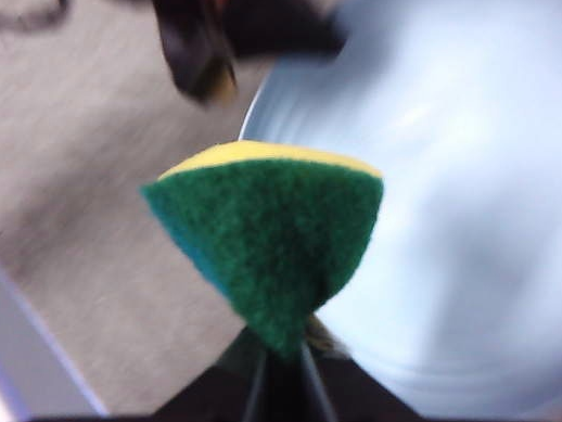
Q: Depth of the cloth seen at (268, 237) from the viewer?
A: 9.8 cm
Q: What's the range from the camera to the spot at pixel (385, 333)?
A: 26.8 cm
Q: In the actual world, the cloth seen at (268, 237) is how far from the spot at pixel (150, 170)?
A: 30.1 cm
Q: Let me check the distance from the spot at pixel (385, 333) to the spot at pixel (431, 253).
A: 5.4 cm
